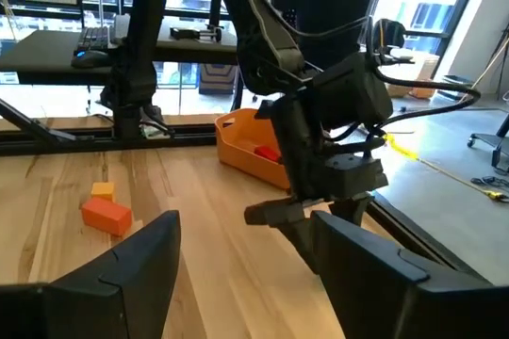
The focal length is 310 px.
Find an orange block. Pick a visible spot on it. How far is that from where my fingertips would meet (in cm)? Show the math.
Where the fingertips would meet: at (250, 222), depth ≈ 10.9 cm
Orange block: at (106, 216), depth ≈ 39.8 cm
Ahead = object depth - fingertip depth = 39.8 - 10.9 = 28.9 cm
Right of the fingertips ≈ -15.9 cm
Down from the fingertips ≈ 4.1 cm
Straight-line distance = √(ahead² + right² + down²) = √(28.9² + (-15.9)² + 4.1²) = 33.2 cm
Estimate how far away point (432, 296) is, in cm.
5.3
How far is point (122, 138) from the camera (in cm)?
61.1
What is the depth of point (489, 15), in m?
4.05
